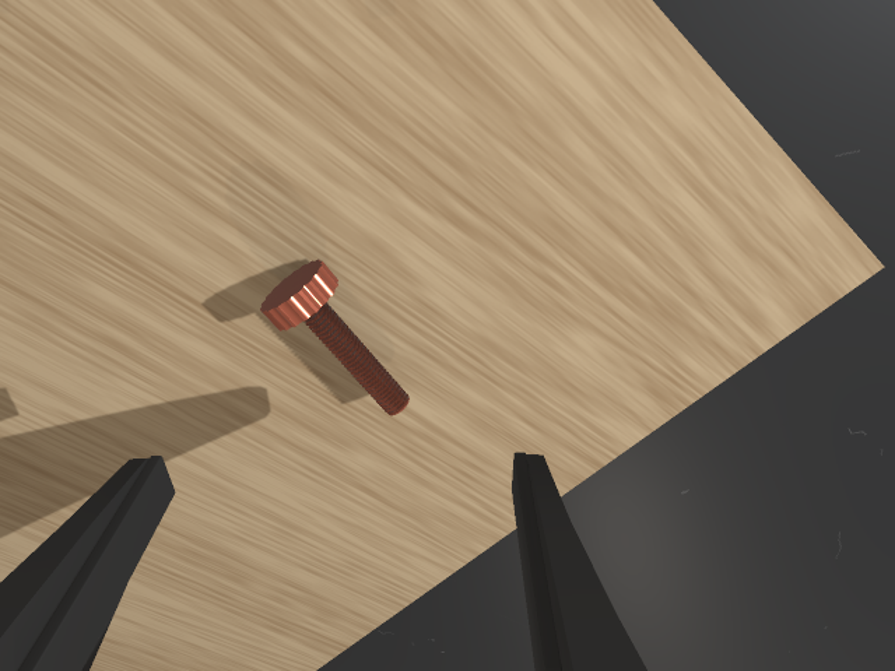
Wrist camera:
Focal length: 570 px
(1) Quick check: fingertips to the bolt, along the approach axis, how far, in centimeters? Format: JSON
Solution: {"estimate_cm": 3.6}
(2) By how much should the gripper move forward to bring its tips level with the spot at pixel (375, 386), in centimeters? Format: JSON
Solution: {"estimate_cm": 4.2}
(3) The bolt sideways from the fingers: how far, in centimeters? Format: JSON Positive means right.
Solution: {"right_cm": -1.2}
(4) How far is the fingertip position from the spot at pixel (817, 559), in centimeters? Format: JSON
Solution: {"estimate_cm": 19.5}
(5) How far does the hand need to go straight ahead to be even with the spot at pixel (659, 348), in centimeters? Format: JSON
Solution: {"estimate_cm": 5.3}
